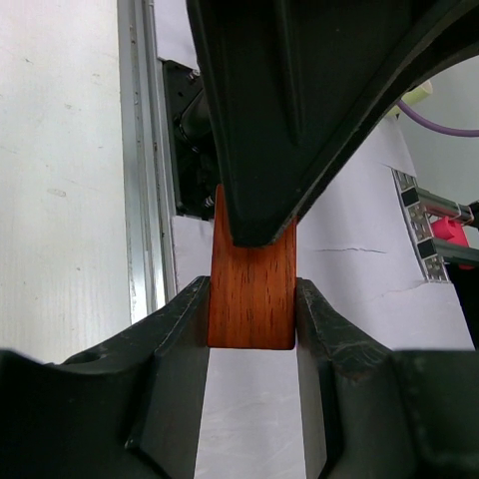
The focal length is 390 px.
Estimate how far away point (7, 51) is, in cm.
34.2
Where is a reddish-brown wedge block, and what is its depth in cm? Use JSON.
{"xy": [251, 303], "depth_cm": 13.2}
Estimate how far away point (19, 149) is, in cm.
31.7
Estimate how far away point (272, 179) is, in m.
0.117
